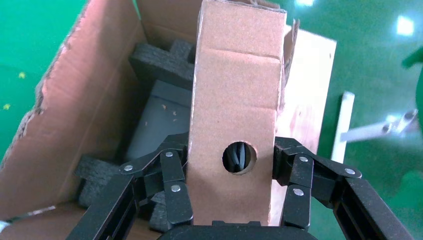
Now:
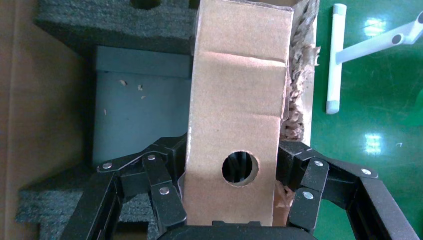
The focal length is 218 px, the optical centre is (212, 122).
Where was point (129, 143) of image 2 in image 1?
[154, 151]
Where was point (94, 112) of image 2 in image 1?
[138, 121]
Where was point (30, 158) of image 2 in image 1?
[93, 136]
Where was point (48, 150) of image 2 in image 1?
[102, 136]
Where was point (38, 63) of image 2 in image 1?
[120, 79]
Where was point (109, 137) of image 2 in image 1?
[142, 142]
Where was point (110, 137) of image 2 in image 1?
[142, 142]
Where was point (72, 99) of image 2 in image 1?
[127, 108]
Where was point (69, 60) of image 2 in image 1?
[135, 83]
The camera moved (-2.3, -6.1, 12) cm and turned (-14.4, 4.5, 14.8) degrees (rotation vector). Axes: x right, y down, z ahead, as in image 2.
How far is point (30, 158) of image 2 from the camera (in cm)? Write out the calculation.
In image 1: (93, 136)
Lens distortion: small
With the camera's turn undone = (93, 136) rotated by (14.4, -4.5, -14.8) degrees = (71, 115)
Shift in y = 115 - 158 = -43 px
Pixels from centre = 115 - 122 = -7 px
Depth = (focal length * move down - pixels from centre * move ahead) / shift = (218 * (-6.1) - (-7) * 12) / (-43) = (-1329.8 - (-84)) / (-43) = -1245.8 / (-43) = 29.0 cm
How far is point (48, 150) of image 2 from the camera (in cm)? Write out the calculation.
In image 1: (102, 136)
Lens distortion: small
With the camera's turn undone = (102, 136) rotated by (14.4, -4.5, -14.8) degrees = (80, 112)
Shift in y = 112 - 150 = -38 px
Pixels from centre = 112 - 122 = -10 px
Depth = (focal length * move down - pixels from centre * move ahead) / shift = (218 * (-6.1) - (-10) * 12) / (-38) = (-1329.8 - (-120)) / (-38) = -1209.8 / (-38) = 31.8 cm
